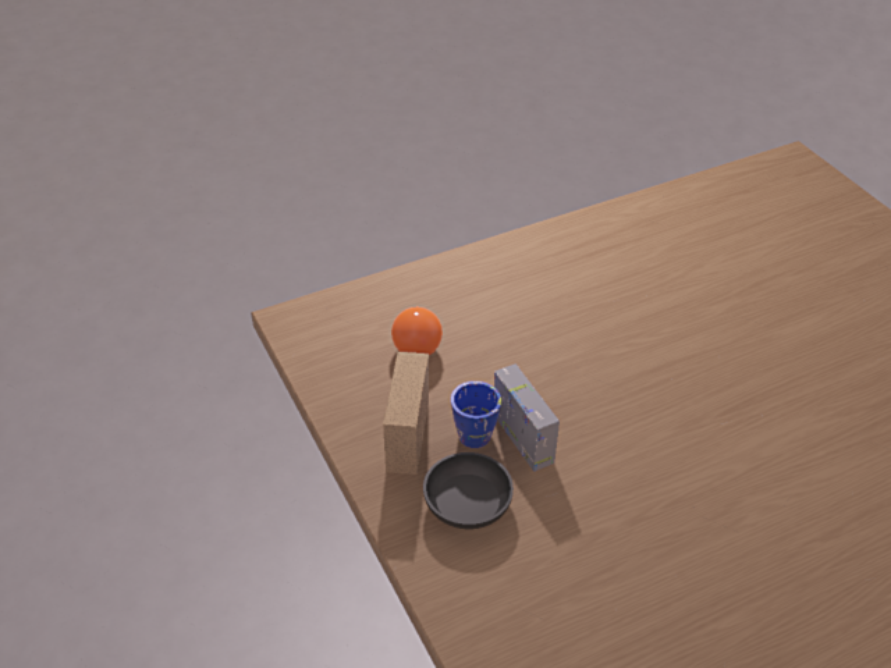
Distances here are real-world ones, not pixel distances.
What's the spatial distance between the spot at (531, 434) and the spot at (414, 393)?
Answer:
14.4 cm
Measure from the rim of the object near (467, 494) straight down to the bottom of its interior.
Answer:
2.3 cm
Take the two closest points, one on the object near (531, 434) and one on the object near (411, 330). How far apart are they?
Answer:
11.3 cm
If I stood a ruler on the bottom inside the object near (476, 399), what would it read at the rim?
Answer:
6.1 cm
